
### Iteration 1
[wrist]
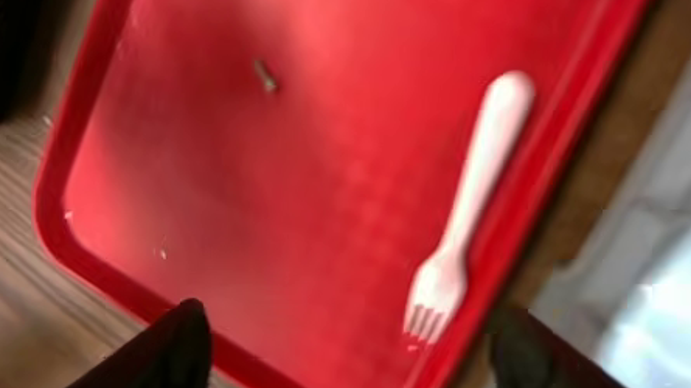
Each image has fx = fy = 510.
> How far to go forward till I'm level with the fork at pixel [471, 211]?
Around 16.3 cm.
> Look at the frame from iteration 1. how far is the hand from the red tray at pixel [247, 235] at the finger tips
Around 23.4 cm.

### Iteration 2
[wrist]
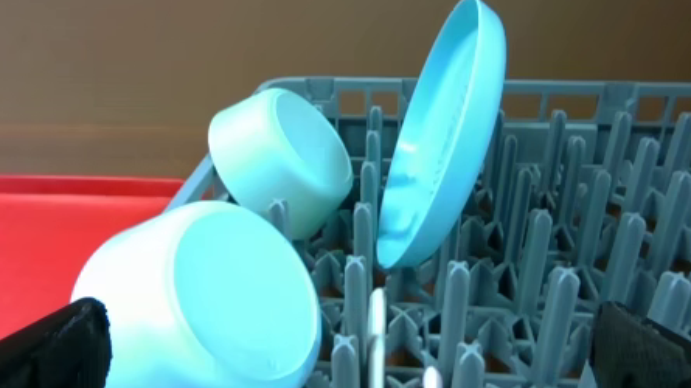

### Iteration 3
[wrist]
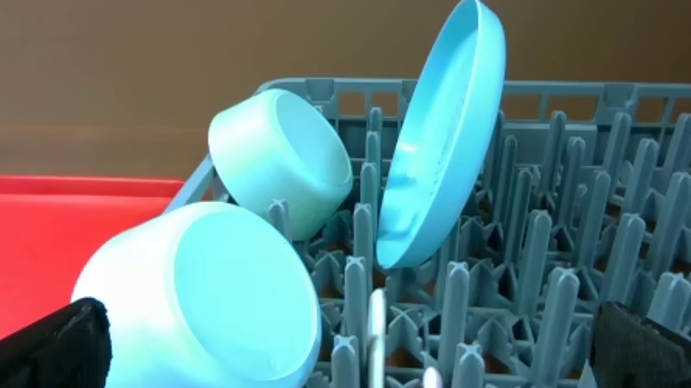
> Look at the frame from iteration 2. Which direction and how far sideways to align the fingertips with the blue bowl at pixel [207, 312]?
5.9 cm left.
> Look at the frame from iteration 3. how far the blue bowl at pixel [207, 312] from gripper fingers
Around 13.2 cm.
